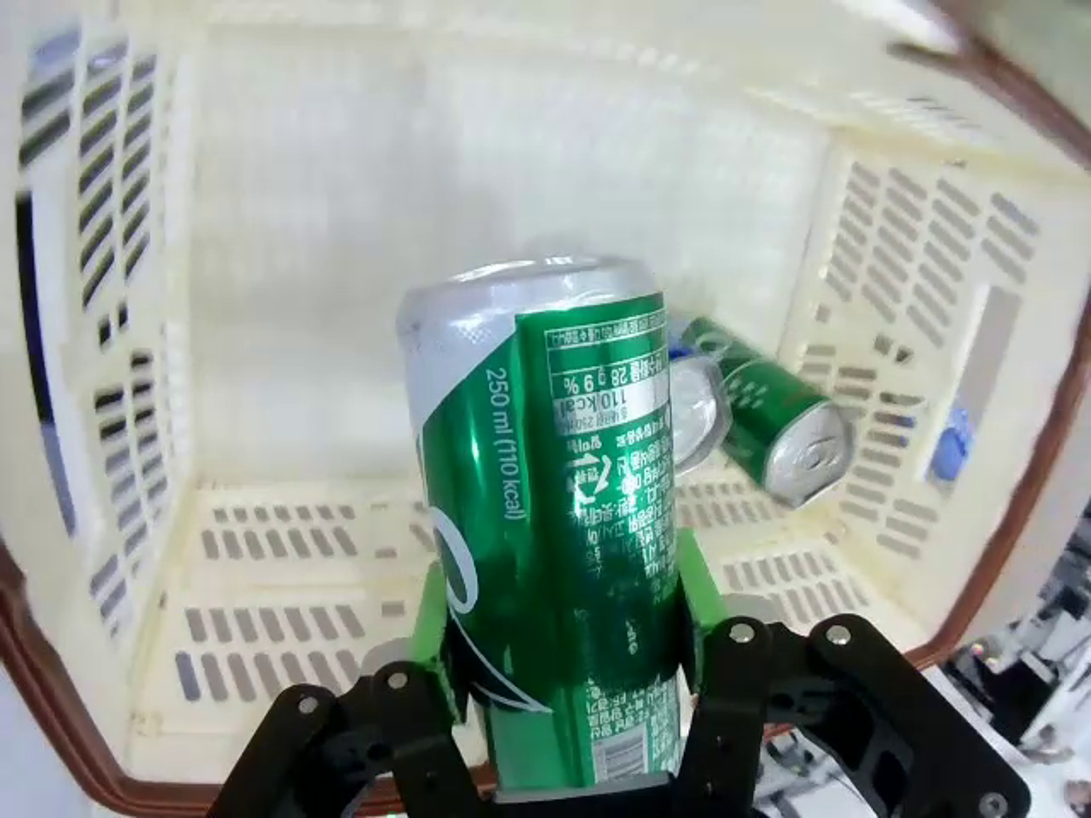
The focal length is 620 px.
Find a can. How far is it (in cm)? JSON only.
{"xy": [539, 382], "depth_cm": 10.4}
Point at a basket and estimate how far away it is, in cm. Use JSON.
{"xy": [241, 178], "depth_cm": 25.1}
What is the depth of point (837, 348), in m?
0.344
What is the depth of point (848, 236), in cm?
33.0
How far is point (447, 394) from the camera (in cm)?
11.0
